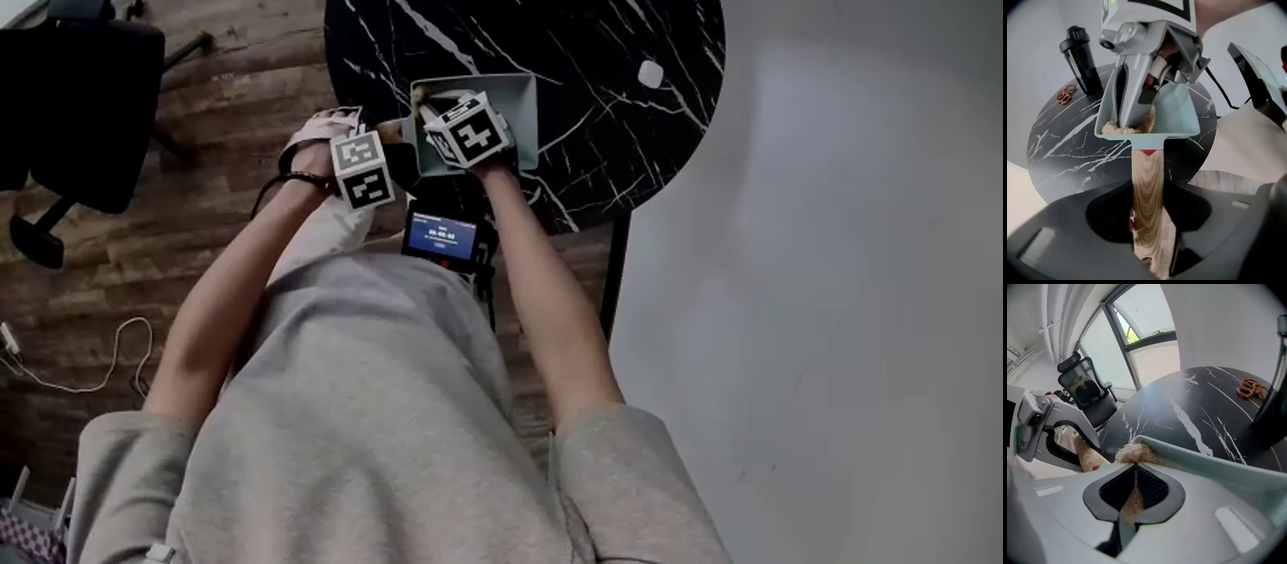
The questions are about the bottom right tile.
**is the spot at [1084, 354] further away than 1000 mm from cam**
yep

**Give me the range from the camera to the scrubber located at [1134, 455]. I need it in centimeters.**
11.2 cm

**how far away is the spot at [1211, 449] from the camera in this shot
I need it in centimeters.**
11.2 cm

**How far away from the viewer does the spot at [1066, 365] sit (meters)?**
0.601 m

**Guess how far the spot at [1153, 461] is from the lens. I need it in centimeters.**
11.3 cm

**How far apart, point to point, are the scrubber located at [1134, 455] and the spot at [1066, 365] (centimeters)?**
131.6 cm

